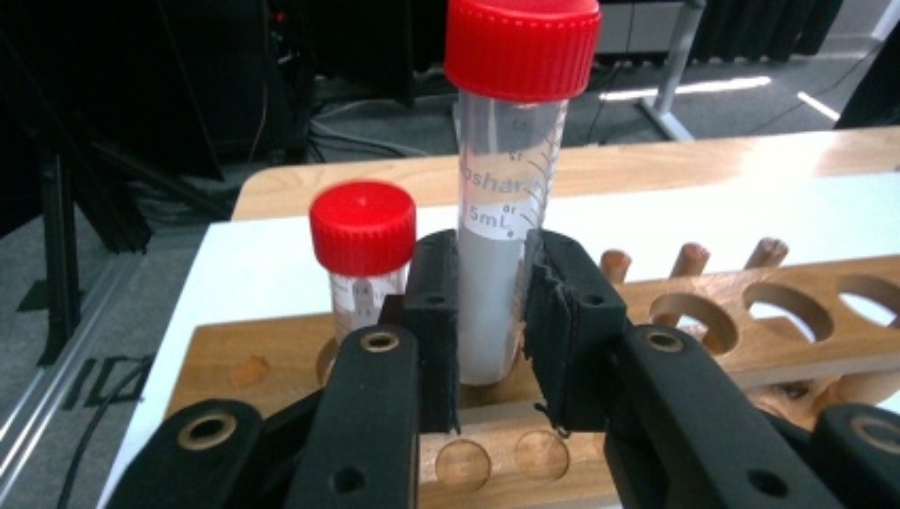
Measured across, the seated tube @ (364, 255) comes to 1.7 centimetres.
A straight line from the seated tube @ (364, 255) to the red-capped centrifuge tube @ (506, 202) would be 2.6 centimetres long.
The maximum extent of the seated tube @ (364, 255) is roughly 2.3 centimetres.
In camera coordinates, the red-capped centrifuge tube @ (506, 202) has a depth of 7.6 centimetres.
